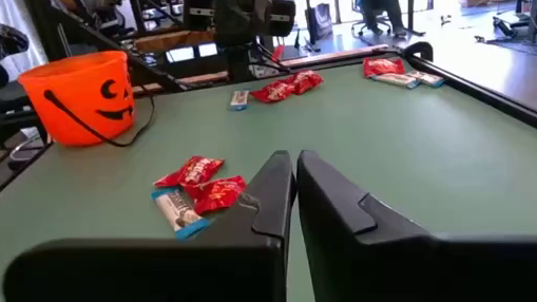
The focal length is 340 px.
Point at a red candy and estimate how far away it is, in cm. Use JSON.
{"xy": [377, 65], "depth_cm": 68.8}
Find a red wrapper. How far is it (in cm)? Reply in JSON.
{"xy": [215, 194], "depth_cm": 38.3}
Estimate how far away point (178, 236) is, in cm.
33.8
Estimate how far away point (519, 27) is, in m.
3.68
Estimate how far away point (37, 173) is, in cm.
51.3
